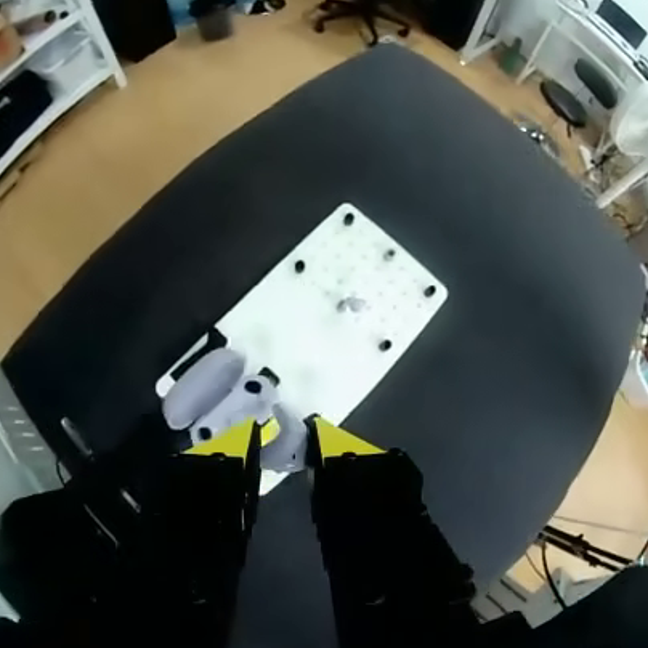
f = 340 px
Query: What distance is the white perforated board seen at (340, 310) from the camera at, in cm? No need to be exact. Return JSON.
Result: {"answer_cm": 35}
